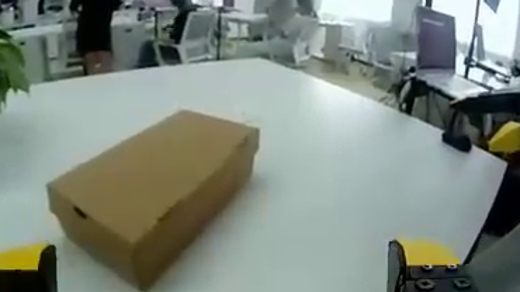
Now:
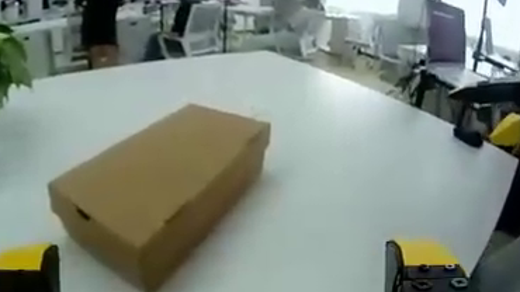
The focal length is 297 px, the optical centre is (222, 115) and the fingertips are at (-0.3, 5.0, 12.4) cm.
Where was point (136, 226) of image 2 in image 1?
[131, 223]
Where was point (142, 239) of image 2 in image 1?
[136, 235]
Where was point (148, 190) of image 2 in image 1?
[142, 190]
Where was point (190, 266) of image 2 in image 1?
[179, 266]
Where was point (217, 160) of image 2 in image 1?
[208, 163]
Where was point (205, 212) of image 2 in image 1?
[195, 214]
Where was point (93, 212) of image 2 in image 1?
[90, 211]
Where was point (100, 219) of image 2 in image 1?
[97, 217]
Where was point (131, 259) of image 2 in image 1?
[125, 255]
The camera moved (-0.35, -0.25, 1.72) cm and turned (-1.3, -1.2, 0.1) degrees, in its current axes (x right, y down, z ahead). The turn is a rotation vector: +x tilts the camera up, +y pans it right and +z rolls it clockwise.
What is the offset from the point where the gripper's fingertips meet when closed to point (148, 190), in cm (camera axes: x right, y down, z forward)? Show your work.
Match in image 1: (142, 190)
Lens distortion: small
With the camera's turn undone = (142, 190) rotated by (1.3, 1.2, -0.1) degrees = (149, 183)
Shift in y = 183 - 190 = -7 px, too small to triangulate
Depth by eye: about 30.9 cm
Right of the camera: about -8.1 cm
Down from the camera: about 8.1 cm
Offset = (right, down, depth) - fingertips = (-8.1, 8.1, 30.9) - (-0.3, 5.0, 12.4) = (-7.8, 3.1, 18.5) cm
Between the fingers? no
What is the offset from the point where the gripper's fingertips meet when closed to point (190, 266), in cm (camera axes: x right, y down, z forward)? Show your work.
Match in image 1: (179, 266)
Lens distortion: too large to triangulate
Depth by eye: about 31.8 cm
Right of the camera: about -3.8 cm
Down from the camera: about 17.8 cm
Offset = (right, down, depth) - fingertips = (-3.8, 17.8, 31.8) - (-0.3, 5.0, 12.4) = (-3.5, 12.8, 19.4) cm
Between the fingers? no
